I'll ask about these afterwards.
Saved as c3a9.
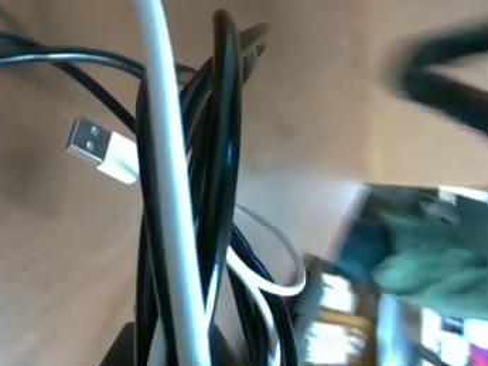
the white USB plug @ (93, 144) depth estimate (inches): 6.8
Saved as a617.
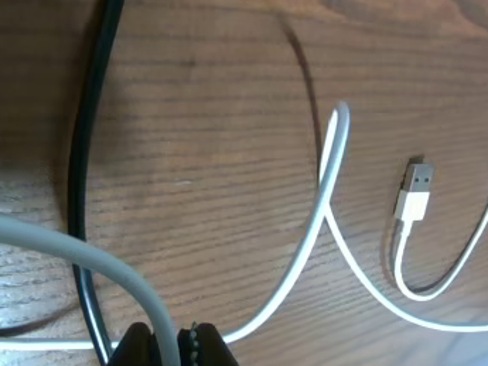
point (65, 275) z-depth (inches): 4.9
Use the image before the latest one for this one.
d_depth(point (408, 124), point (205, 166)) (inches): 30.1
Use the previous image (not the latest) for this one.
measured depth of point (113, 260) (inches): 10.2
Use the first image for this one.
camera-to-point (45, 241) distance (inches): 8.4
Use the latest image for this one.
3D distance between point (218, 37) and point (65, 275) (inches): 3.2
